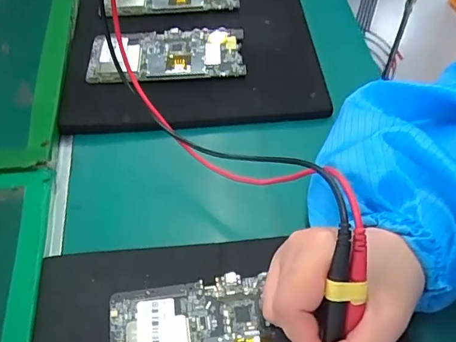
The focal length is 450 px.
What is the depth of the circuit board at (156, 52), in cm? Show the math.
Endpoints: (89, 58), (240, 50)
Real span: about 15.9 cm
Span in the image = sqrt((240 - 89)^2 + (58 - 50)^2) = 151 px
Distance = focal length * real span / span in the image = 450 * 15.9 / 151 = 47.4 cm
